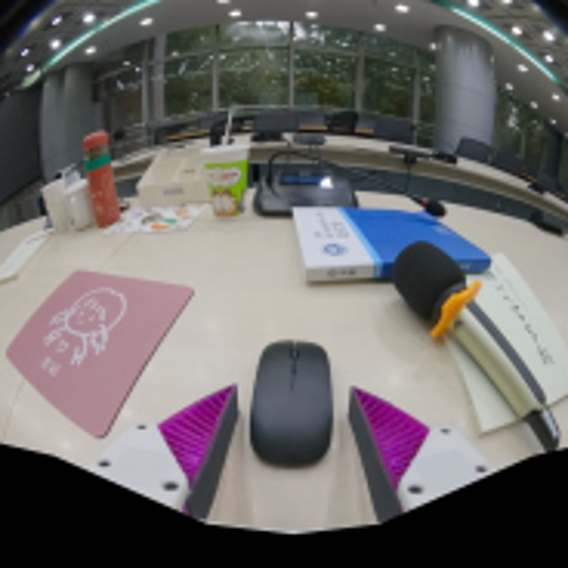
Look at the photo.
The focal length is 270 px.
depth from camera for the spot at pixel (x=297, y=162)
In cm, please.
About 151.9 cm.
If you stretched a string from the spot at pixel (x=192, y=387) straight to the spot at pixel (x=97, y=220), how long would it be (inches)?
About 20.5 in, straight-line.
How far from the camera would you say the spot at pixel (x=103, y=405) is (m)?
Looks like 0.181 m.
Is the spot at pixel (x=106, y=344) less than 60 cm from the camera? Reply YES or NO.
YES.
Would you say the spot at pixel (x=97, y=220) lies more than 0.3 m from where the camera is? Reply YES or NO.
YES.
